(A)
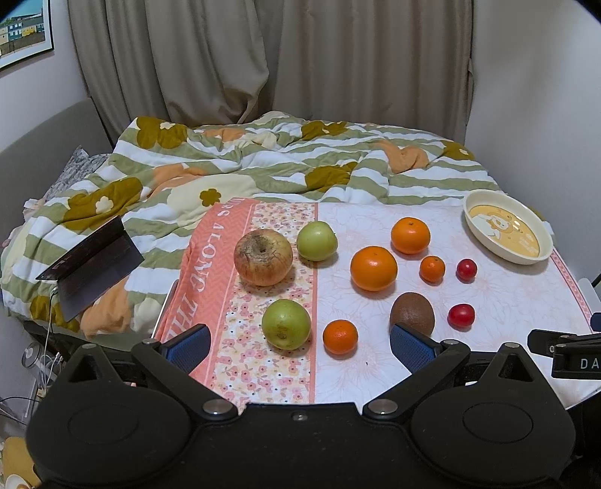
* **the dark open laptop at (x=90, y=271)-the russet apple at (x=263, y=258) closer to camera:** the russet apple
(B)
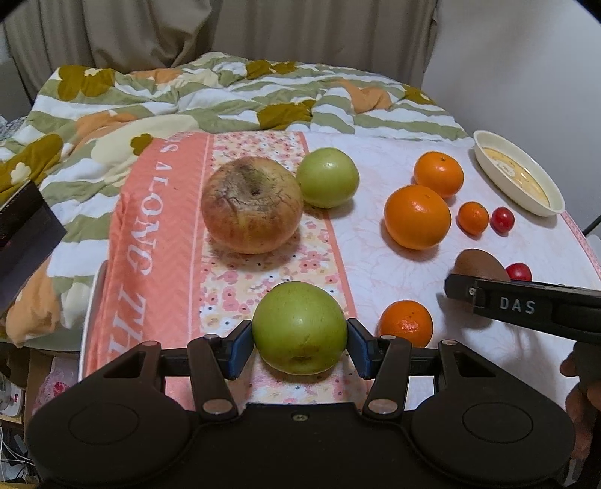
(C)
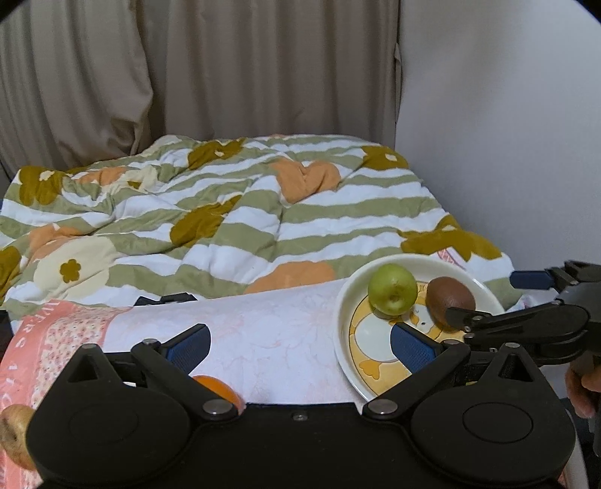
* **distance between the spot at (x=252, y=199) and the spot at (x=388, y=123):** 87.3 centimetres
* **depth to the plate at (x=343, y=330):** 25.8 centimetres
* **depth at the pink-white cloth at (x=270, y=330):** 28.0 centimetres
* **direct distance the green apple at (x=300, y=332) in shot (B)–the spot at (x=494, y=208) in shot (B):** 32.3 centimetres
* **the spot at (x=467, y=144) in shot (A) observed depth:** 126.3 centimetres
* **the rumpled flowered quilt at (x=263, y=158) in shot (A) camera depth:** 96.6 centimetres
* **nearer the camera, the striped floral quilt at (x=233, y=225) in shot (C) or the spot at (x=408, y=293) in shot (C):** the spot at (x=408, y=293) in shot (C)
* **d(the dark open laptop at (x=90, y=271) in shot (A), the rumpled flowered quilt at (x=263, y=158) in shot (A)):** 70.0 centimetres
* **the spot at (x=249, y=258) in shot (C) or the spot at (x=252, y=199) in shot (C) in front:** the spot at (x=249, y=258) in shot (C)
